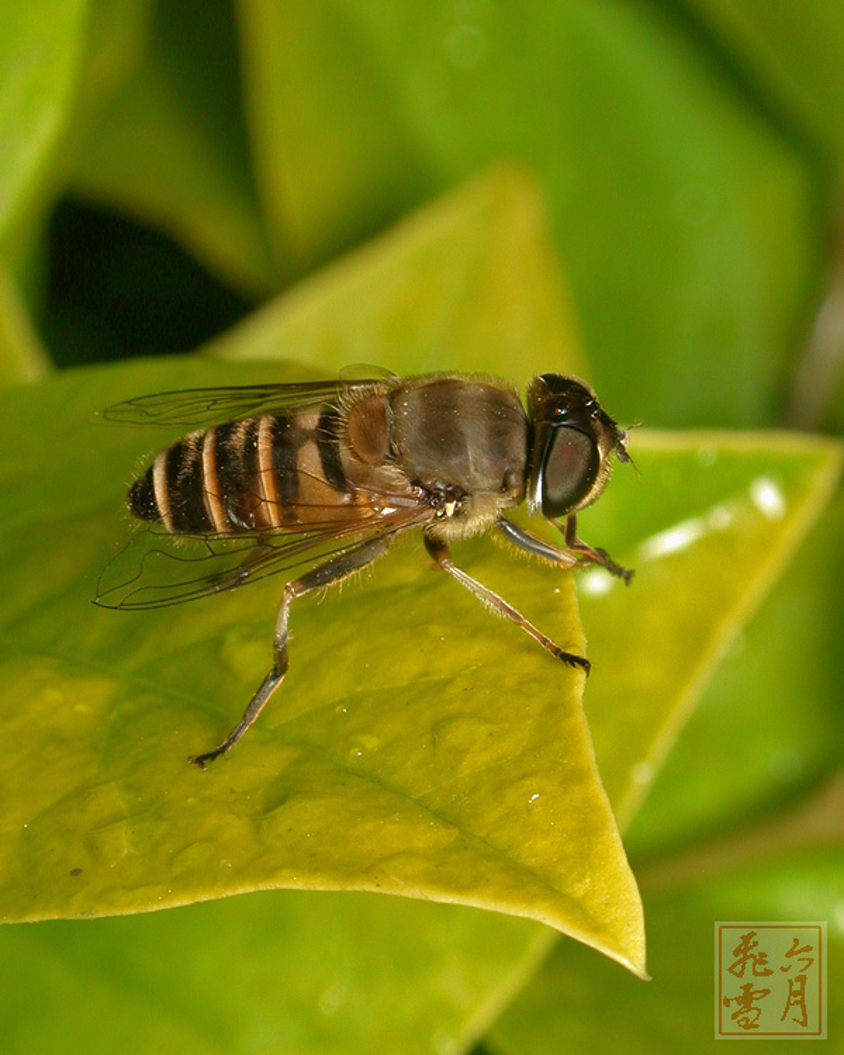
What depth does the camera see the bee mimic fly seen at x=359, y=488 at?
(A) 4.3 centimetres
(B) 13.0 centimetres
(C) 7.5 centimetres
(A)
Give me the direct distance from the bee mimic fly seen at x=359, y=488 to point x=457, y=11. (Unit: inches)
0.7 inches
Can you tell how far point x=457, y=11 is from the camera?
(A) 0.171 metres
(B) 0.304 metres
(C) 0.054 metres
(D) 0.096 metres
(C)
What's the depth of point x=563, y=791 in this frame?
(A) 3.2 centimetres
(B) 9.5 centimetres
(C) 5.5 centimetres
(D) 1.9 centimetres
(A)
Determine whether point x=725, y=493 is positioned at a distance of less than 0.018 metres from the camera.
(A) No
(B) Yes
(A)
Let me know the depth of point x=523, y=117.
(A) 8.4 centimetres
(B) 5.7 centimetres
(B)
